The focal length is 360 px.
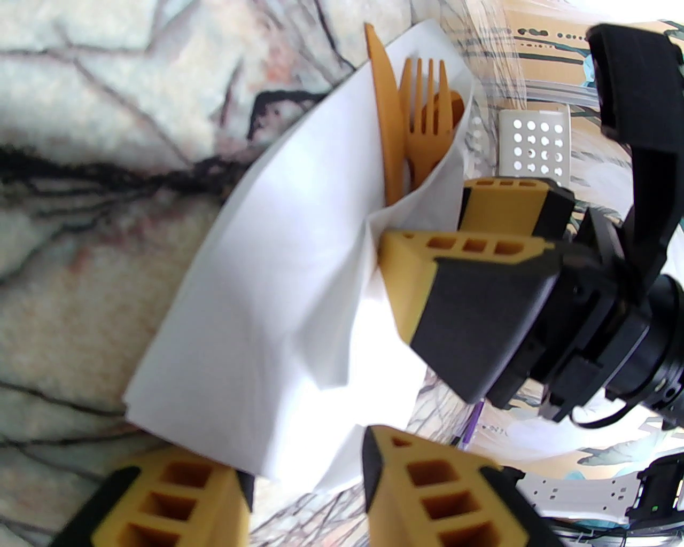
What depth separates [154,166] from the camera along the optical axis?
0.204 feet

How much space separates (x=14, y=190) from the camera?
4.1 centimetres

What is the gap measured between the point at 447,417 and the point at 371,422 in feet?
0.885

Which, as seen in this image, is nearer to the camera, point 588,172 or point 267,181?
point 267,181

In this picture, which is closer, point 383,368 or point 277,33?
point 277,33

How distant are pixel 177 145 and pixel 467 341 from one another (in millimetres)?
97

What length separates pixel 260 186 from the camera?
3.25 inches

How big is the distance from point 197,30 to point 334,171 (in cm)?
5.8

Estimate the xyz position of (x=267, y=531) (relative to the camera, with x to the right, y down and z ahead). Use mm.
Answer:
(-18, 115, 117)

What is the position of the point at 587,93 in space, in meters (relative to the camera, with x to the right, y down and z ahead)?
(0.632, -0.385, 0.534)

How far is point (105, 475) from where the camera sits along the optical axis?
0.060m

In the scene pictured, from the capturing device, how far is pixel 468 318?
3.88 inches

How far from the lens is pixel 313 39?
88 mm

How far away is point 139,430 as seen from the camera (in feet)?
0.223

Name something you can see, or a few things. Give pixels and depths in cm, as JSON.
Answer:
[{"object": "utensils", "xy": [422, 119], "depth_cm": 12.9}]

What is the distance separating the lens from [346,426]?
142 mm

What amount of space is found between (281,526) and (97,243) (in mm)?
143

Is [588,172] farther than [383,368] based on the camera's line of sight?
Yes
